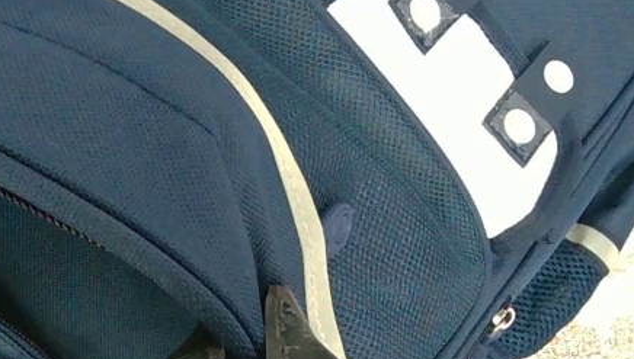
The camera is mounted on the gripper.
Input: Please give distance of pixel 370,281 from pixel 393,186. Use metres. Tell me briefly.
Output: Close to 0.034 m.
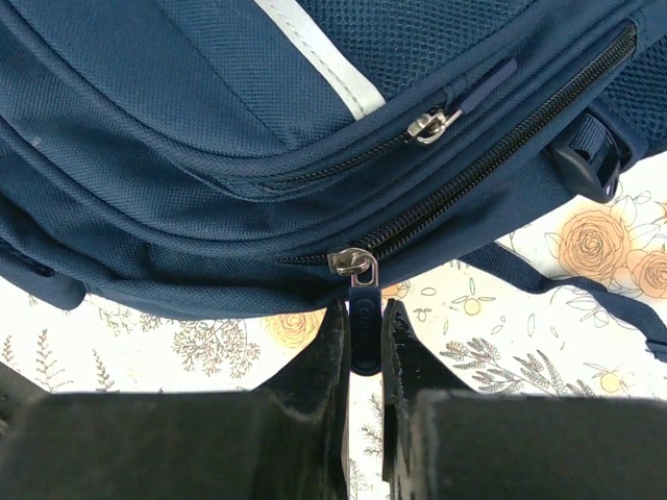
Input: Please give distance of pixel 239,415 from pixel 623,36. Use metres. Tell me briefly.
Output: Close to 0.147 m.
